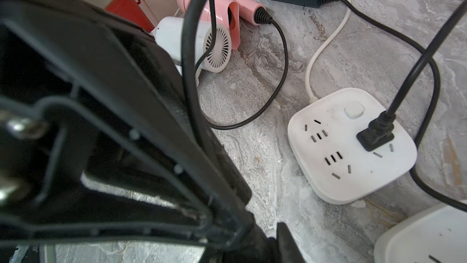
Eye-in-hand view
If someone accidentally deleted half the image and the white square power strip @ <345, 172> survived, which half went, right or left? Left.
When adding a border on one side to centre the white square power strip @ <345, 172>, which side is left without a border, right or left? Left.
